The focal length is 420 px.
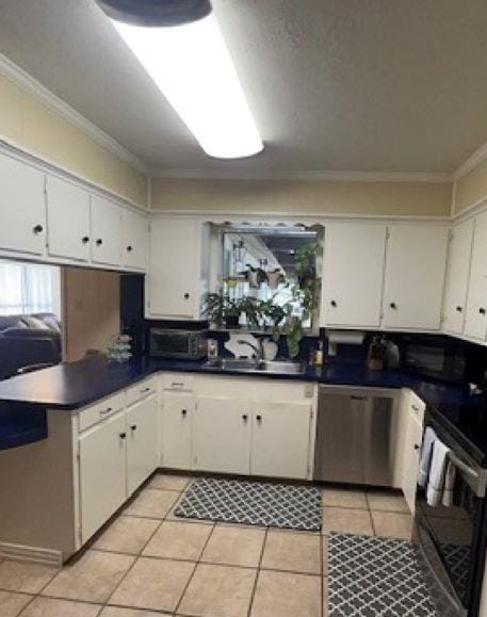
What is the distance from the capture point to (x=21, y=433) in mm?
2077

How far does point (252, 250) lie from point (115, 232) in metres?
1.32

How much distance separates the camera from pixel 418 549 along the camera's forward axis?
2222mm

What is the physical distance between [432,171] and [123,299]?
272 cm

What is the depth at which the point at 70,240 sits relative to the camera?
104 inches

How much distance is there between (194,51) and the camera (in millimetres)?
1711

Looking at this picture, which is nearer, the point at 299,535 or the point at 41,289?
the point at 299,535

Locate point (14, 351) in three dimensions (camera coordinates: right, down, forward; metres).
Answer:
(-2.40, 0.47, 4.62)

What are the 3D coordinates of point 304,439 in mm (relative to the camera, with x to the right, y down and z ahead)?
(466, 1001, 3051)

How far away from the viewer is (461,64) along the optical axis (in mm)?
1773

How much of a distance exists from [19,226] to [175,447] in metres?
1.90

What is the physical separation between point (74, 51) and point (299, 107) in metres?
1.08

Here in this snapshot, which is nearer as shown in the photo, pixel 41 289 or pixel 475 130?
pixel 475 130

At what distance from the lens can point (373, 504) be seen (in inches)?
112

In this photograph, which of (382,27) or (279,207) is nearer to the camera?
(382,27)

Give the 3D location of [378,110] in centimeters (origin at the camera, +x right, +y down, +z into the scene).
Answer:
(73, -105, 226)

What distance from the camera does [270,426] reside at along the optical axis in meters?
3.09

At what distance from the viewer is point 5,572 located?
2.16 meters

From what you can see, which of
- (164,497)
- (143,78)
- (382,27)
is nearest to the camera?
(382,27)

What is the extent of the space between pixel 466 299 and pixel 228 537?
2177 millimetres

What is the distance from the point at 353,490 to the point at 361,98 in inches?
104

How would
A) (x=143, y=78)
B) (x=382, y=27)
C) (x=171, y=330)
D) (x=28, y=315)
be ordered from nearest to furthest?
(x=382, y=27) < (x=143, y=78) < (x=171, y=330) < (x=28, y=315)

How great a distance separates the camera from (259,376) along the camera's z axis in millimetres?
3100
